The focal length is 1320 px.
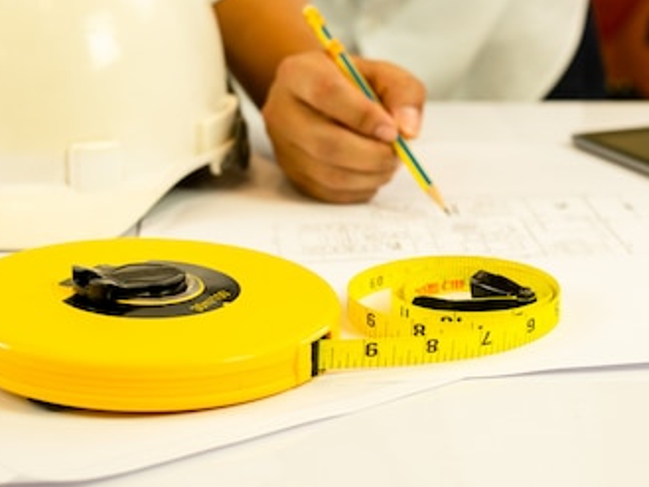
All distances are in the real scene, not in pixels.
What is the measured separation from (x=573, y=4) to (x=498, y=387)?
893 millimetres

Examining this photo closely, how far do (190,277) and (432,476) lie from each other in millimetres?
160

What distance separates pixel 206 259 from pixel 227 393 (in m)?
0.11

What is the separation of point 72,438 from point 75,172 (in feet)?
0.93

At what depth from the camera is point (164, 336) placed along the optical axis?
53cm

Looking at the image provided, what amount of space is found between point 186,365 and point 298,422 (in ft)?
0.16

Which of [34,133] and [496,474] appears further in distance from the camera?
[34,133]

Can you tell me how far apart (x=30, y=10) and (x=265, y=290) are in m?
0.25

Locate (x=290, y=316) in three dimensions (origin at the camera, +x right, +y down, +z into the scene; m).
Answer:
(-0.01, 0.03, 0.56)

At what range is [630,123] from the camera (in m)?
1.06

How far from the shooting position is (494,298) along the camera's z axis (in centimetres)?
62

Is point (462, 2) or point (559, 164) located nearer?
point (559, 164)

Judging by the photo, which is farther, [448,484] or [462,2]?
[462,2]

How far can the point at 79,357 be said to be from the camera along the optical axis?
510mm

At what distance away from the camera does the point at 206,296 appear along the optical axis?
572mm

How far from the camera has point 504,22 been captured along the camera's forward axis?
4.39 feet

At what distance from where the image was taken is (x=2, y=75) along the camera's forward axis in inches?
29.0

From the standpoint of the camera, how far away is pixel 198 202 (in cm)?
85

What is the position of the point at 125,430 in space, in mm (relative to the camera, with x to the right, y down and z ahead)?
(-76, 71, 511)

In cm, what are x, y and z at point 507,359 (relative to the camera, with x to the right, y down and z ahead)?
(8, 5, 58)

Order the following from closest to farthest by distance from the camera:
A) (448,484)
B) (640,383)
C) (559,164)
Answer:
(448,484), (640,383), (559,164)

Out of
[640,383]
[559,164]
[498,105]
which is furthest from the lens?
[498,105]

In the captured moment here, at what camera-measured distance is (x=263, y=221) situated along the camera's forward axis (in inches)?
31.7
